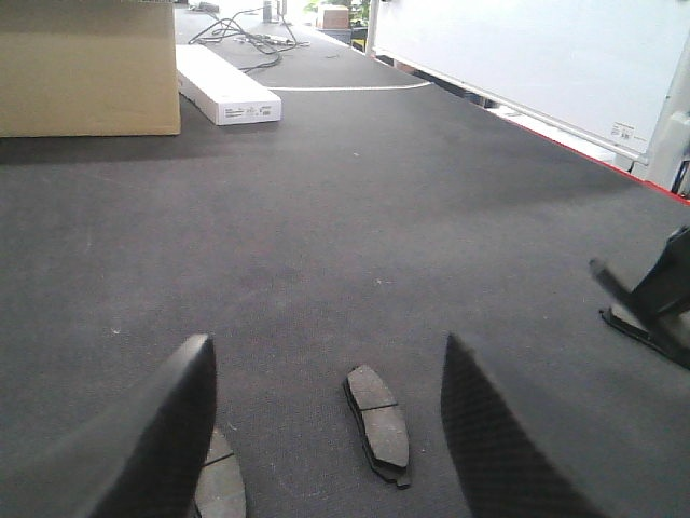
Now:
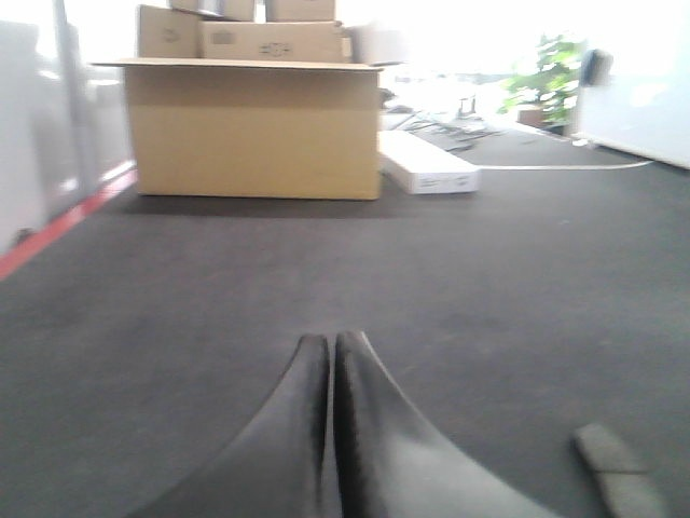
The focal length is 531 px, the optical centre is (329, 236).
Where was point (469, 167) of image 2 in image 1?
[270, 96]
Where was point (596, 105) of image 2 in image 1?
[390, 19]
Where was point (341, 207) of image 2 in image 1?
[139, 146]
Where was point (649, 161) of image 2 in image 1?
[433, 80]
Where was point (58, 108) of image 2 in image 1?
out of view
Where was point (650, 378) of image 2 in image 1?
[410, 311]
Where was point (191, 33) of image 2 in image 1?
out of view
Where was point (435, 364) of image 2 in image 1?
[235, 326]
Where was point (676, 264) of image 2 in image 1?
[441, 195]
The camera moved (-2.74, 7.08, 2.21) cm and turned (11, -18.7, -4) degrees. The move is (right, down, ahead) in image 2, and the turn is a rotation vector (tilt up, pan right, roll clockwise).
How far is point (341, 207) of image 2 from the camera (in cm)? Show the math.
Same point in image 1: (139, 146)
Lens distortion: small
Without the rotation = (139, 146) rotated by (-11, 18.7, 4) degrees = (324, 245)
Parallax in y = 245 − 207 = 38 px
Pixels from centre = 245 − 236 = 9 px
Depth = (focal length × move down − pixels from centre × move ahead) / parallax = (531 × 7.08 − 9 × 2.21) / 38 = (3759.48 − 19.89) / 38 = 3739.59 / 38 = 98.4 cm
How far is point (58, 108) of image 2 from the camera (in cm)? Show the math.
Same point in image 1: out of view, so can't triangulate
Estimated depth ≈ 95.1 cm
